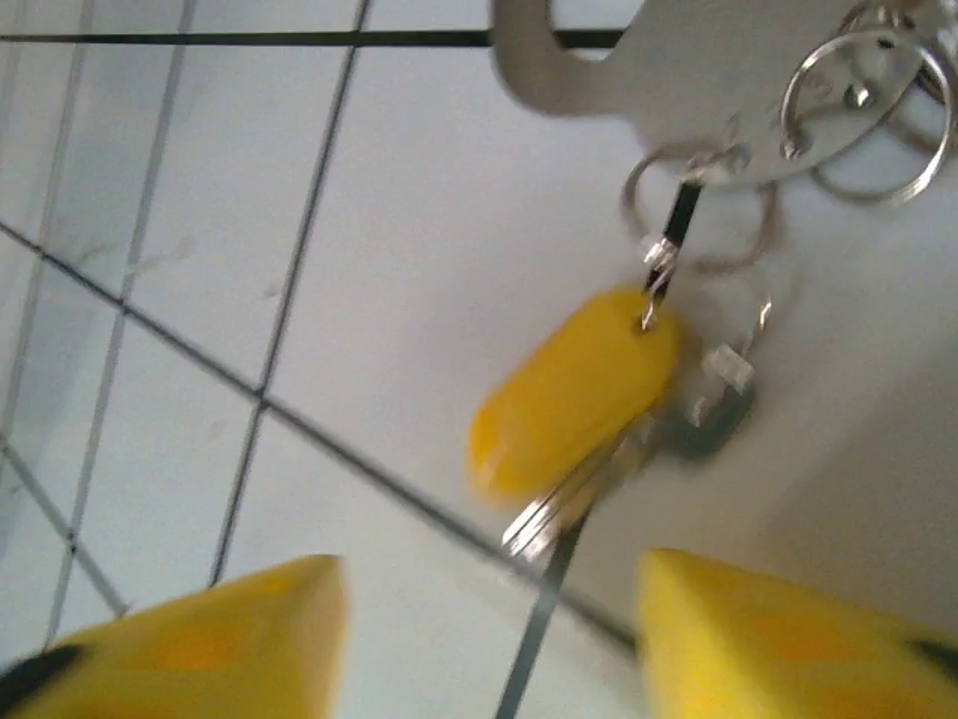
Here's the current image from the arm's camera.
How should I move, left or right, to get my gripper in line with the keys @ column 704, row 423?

right

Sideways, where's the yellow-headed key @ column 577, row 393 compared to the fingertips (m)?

right 0.014 m

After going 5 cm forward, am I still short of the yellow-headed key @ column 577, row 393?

no

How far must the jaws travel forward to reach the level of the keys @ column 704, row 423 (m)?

0.013 m

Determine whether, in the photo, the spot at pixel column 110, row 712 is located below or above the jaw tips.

below

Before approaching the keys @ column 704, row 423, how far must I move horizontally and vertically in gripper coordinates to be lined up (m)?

right 0.034 m, up 0.022 m

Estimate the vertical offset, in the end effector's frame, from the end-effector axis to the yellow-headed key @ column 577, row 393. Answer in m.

up 0.024 m

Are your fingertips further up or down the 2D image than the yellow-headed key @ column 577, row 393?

down

